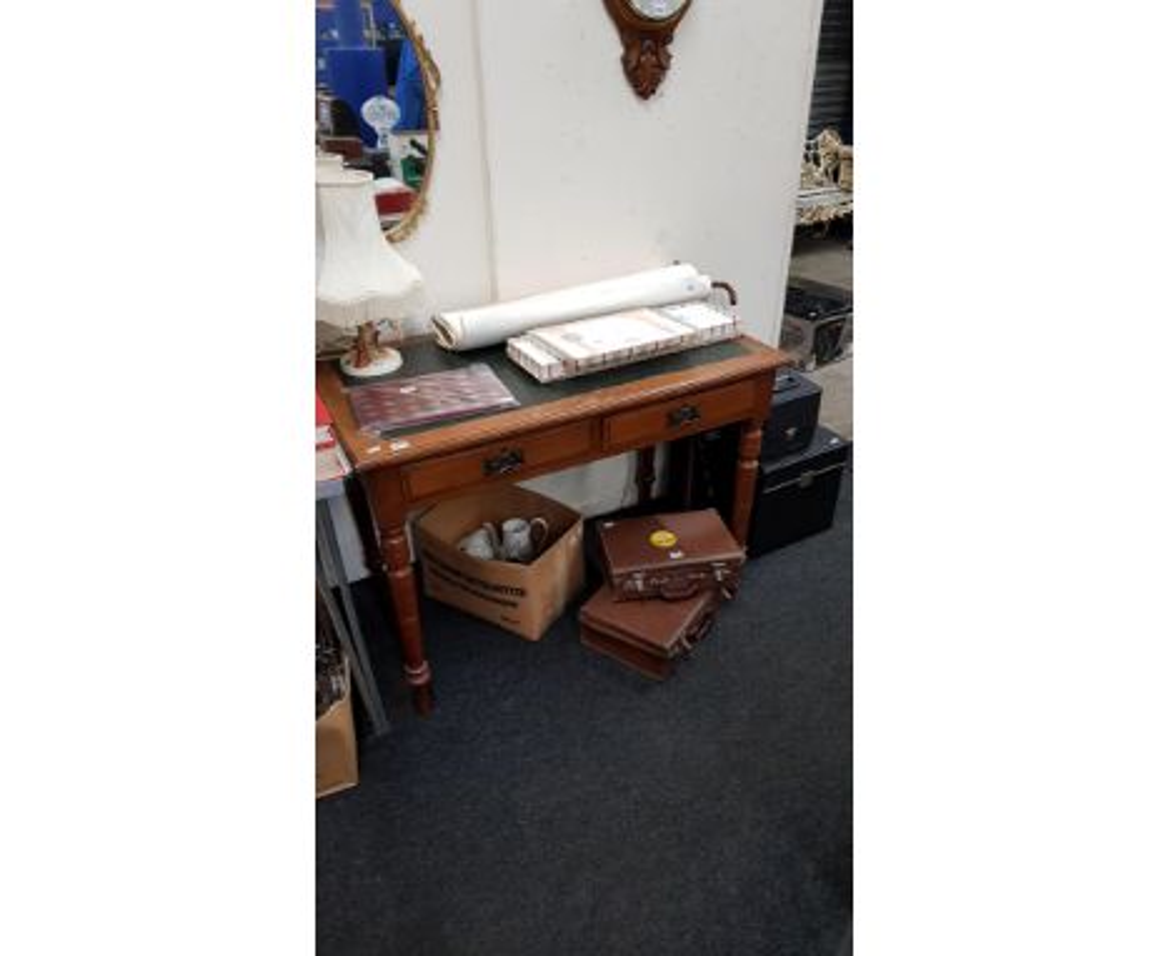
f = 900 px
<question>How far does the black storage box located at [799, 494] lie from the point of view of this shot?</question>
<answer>The black storage box located at [799, 494] sits about 2.64m away.</answer>
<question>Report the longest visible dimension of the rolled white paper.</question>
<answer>It measures roughly 0.68m.</answer>
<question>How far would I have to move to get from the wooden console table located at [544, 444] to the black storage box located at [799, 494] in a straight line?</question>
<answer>My estimate is 1.00m.</answer>
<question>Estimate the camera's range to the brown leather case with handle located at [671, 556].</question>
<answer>Roughly 2.27m from the viewpoint.</answer>
